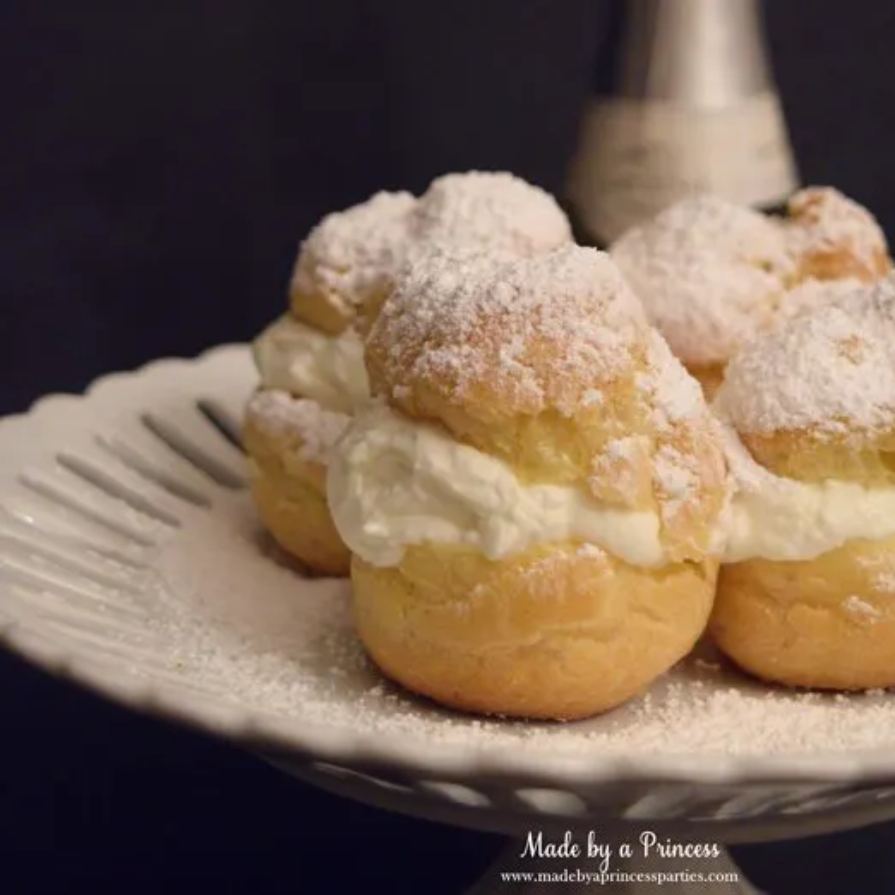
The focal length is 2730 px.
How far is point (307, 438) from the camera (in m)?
0.539
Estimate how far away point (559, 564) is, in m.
0.468
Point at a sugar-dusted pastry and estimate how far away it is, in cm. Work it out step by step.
Position in the image: (528, 487)
Opposite edges: (504, 258), (549, 717)
Size in pixels = √((549 - 504)² + (717 - 258)²) = 461 px
True size ≈ 8.0 cm
Depth = focal length · true size / size in pixels = 2730 · 8.0 / 461 = 47.4 cm
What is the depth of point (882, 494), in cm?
49.0
